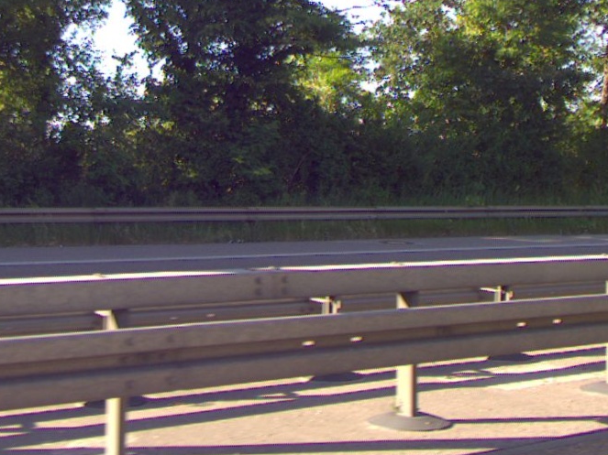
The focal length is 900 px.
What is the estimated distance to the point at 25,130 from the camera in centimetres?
2147

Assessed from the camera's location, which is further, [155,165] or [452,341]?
[155,165]

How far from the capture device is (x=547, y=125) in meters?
32.5

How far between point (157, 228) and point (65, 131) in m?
4.04

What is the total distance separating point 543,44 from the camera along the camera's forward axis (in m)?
37.4

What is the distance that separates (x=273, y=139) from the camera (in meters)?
26.1

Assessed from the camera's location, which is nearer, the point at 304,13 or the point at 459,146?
the point at 304,13

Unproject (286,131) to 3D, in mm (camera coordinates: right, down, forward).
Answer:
(-560, -2745, 26888)

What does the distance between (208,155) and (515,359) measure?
57.3 ft

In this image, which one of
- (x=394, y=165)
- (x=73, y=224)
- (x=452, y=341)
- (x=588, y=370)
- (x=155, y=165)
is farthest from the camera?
(x=394, y=165)

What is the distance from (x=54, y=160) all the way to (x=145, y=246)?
629 centimetres

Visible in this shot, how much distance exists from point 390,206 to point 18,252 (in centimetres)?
1145

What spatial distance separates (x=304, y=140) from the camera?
26933 mm

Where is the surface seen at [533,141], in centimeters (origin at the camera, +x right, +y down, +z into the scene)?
(767, -287, 3241)

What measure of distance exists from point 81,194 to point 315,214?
5.76 m

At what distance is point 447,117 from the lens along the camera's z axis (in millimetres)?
31496

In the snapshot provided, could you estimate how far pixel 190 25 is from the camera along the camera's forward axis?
2541 cm

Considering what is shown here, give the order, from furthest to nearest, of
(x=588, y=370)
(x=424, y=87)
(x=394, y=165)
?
(x=424, y=87), (x=394, y=165), (x=588, y=370)

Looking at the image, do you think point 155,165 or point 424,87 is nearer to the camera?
point 155,165

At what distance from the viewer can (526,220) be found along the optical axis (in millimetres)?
26907

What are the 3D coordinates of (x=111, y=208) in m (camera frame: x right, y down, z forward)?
(-4.21, -0.38, 19.41)

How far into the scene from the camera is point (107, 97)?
22246 mm

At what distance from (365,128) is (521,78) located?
5.52 meters
